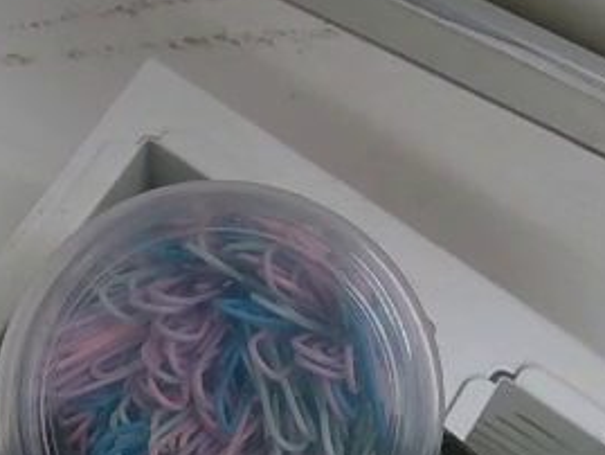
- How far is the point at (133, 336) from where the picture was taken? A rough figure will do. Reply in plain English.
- The depth is 126 mm.
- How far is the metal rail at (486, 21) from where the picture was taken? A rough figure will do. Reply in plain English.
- The depth is 379 mm.
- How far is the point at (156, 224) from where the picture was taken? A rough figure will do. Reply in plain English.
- The depth is 133 mm.
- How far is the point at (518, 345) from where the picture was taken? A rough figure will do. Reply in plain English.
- The depth is 193 mm.
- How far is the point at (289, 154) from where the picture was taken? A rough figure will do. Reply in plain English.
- The depth is 200 mm.
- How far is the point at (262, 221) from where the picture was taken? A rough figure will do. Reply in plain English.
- The depth is 134 mm.
